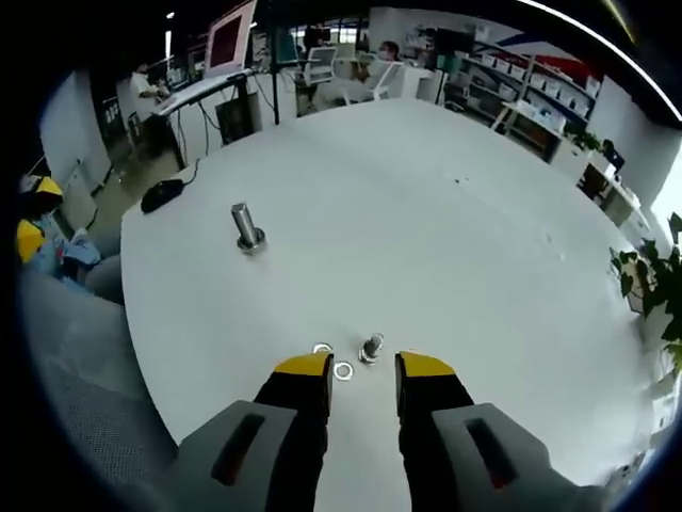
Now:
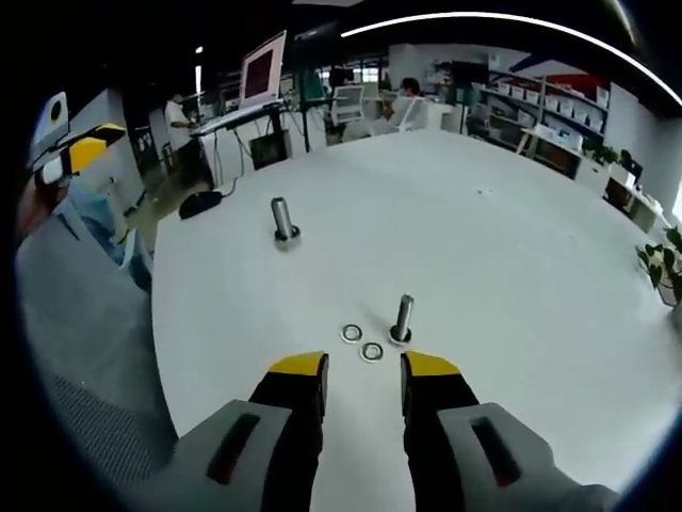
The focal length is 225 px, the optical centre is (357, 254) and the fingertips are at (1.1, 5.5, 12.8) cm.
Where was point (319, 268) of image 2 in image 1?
[286, 278]
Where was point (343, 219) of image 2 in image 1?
[311, 215]
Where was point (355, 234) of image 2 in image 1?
[323, 235]
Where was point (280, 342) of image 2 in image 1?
[256, 356]
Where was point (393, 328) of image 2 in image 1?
[366, 345]
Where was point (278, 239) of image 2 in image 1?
[243, 245]
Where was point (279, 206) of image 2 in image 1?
[241, 213]
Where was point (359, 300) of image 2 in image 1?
[329, 314]
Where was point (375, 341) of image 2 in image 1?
[347, 360]
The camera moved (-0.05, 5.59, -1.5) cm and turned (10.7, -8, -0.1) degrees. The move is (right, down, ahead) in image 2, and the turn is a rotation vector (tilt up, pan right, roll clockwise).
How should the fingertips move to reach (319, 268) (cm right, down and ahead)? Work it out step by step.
Same point in image 1: (286, 278)
Lens distortion: small
With the camera's turn undone = (286, 278) rotated by (-10.7, 8, 0.1) degrees = (317, 320)
Parallax in y = 320 − 268 = 52 px
Pixels from centre = 320 − 254 = 66 px
Depth = (focal length × move down − pixels from centre × move ahead) ÷ parallax = (225 × 5.59 − 66 × (-1.5)) ÷ 52 = (1257.75 − (-99)) ÷ 52 = 1356.75 ÷ 52 = 26.1 cm
Right of the camera = (x − centre x) × depth ÷ focal length = (319 − 357) × 26.1 ÷ 225 = -4.4 cm
Down from the camera = (y − centre y) × depth ÷ focal length = (268 − 254) × 26.1 ÷ 225 = 1.6 cm
From the fingertips = (right, down, depth) − fingertips = (-4.4, 1.6, 26.1) − (1.1, 5.5, 12.8) = (-5.5, -3.9, 13.3) cm
Between the fingers? no
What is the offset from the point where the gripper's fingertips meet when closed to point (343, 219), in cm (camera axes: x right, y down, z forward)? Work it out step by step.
Same point in image 1: (311, 215)
Lens distortion: small
With the camera's turn undone = (311, 215) rotated by (-10.7, 8, 0.1) degrees = (344, 258)
Parallax in y = 258 − 219 = 39 px
Pixels from centre = 258 − 254 = 4 px
Depth = (focal length × move down − pixels from centre × move ahead) ÷ parallax = (225 × 5.59 − 4 × (-1.5)) ÷ 39 = (1257.75 − (-6)) ÷ 39 = 1263.75 ÷ 39 = 32.4 cm
Right of the camera = (x − centre x) × depth ÷ focal length = (343 − 357) × 32.4 ÷ 225 = -2.0 cm
Down from the camera = (y − centre y) × depth ÷ focal length = (219 − 254) × 32.4 ÷ 225 = -5.0 cm
From the fingertips = (right, down, depth) − fingertips = (-2.0, -5.0, 32.4) − (1.1, 5.5, 12.8) = (-3.1, -10.5, 19.6) cm
Between the fingers? no
